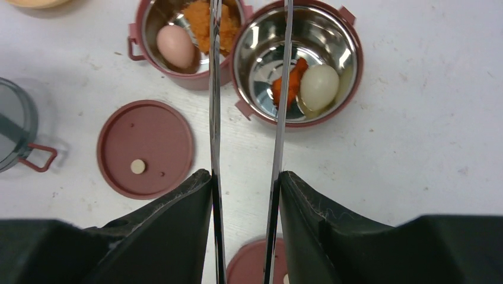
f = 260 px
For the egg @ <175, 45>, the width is 4 centimeters.
